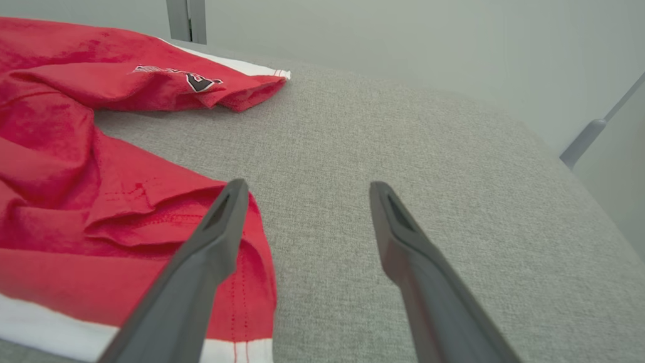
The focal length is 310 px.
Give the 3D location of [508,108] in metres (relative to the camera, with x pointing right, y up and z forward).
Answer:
(0.430, 0.170, 0.738)

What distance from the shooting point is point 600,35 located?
0.624m

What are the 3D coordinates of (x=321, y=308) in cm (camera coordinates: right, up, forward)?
(-0.1, -6.3, 15.7)

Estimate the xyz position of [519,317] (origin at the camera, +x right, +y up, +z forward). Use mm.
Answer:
(109, -75, 181)

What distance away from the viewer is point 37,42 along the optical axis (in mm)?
213

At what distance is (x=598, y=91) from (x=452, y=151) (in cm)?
68.2

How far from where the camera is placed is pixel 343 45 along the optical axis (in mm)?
632

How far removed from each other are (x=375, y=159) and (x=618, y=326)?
17.7 centimetres

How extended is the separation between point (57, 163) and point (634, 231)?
1217 mm

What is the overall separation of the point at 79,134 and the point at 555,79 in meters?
0.857

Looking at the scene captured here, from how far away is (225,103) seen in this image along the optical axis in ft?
0.788

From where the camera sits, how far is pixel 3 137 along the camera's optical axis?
15.9 centimetres

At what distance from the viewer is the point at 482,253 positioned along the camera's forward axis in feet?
0.679

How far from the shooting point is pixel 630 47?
2.097 feet

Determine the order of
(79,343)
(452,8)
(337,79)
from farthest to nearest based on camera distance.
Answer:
(452,8) > (337,79) > (79,343)

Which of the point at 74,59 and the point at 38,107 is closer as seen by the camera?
the point at 38,107

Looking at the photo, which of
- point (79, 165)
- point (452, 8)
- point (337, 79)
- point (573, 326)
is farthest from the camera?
point (452, 8)

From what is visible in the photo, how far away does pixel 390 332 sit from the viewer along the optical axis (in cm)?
15.8

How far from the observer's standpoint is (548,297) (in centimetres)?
19.6

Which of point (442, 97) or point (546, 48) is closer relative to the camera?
point (442, 97)

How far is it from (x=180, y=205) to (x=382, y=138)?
0.177m

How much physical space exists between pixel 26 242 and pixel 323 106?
9.17 inches

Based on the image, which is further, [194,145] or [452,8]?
[452,8]
